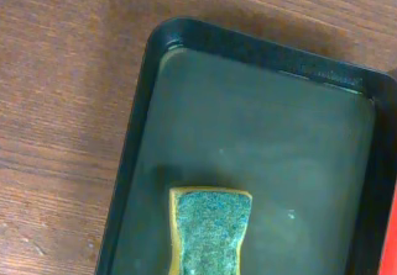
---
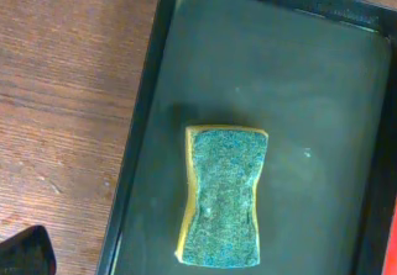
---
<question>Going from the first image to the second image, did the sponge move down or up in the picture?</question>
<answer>Up.</answer>
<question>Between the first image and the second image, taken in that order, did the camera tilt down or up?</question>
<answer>Down.</answer>
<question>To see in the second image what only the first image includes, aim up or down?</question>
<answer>Up.</answer>
